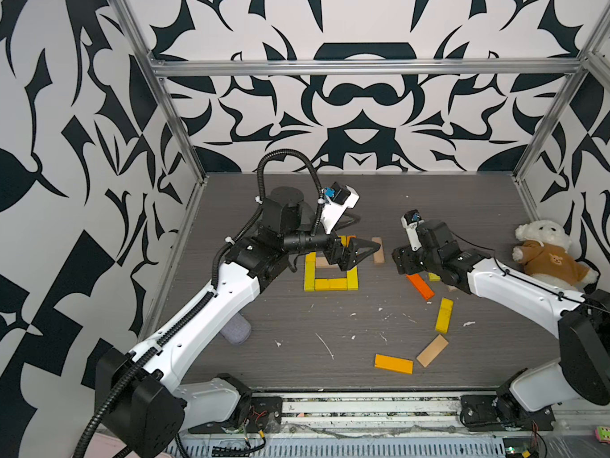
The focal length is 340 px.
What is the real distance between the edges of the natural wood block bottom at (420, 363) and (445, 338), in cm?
8.9
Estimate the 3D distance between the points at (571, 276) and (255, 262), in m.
0.851
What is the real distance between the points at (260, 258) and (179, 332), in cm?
15.1
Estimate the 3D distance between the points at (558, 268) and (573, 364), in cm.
53.3
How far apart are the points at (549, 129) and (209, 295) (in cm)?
112.6
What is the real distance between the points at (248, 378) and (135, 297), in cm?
38.2
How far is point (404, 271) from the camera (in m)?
0.817
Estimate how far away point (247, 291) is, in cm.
50.3
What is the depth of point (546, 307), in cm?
49.2
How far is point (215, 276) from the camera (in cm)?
49.8
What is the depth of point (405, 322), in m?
0.898
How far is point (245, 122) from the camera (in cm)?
110.9
